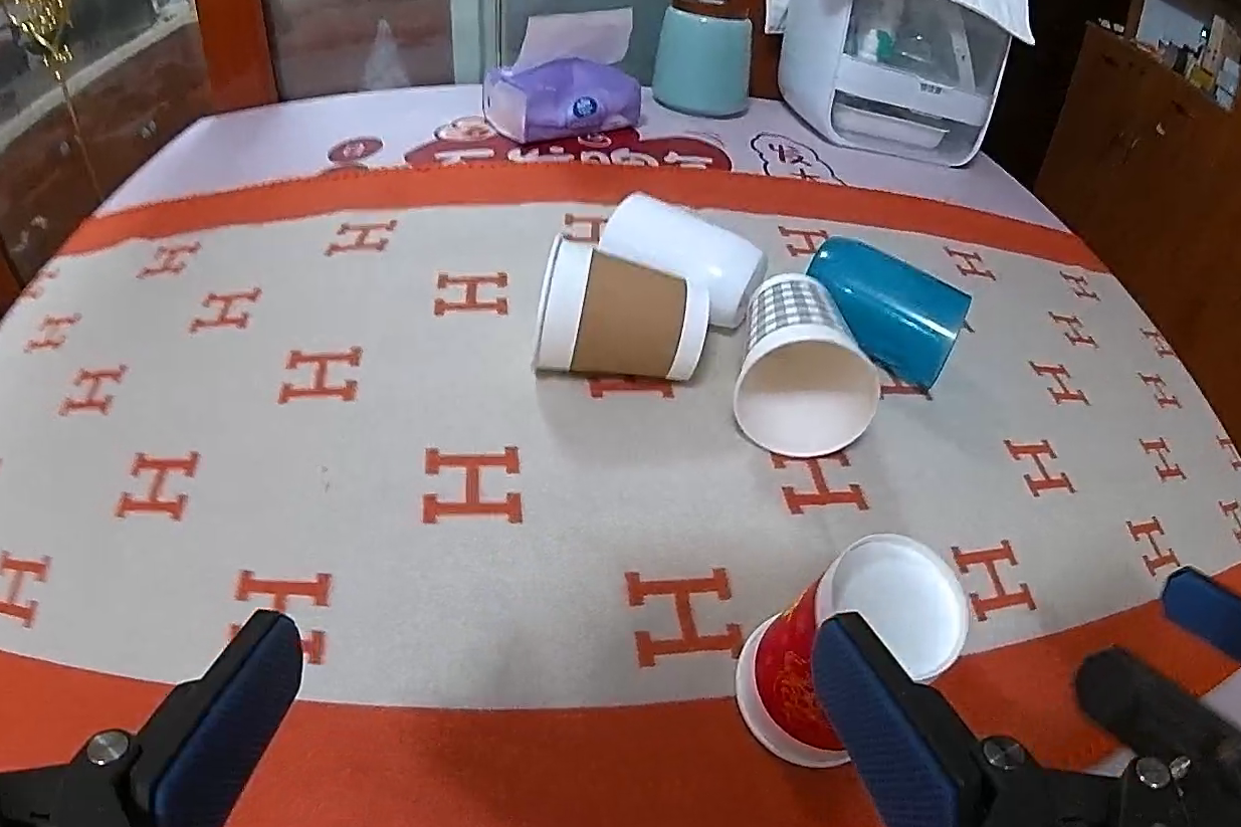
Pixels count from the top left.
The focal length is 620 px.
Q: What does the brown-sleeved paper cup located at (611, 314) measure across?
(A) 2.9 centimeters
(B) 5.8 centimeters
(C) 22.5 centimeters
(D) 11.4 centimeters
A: B
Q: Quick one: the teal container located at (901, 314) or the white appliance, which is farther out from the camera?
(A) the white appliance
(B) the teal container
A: A
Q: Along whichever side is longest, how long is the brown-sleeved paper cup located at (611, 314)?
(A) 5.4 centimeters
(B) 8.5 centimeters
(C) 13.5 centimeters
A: B
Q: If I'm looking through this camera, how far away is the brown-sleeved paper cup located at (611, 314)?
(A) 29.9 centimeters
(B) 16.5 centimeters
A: A
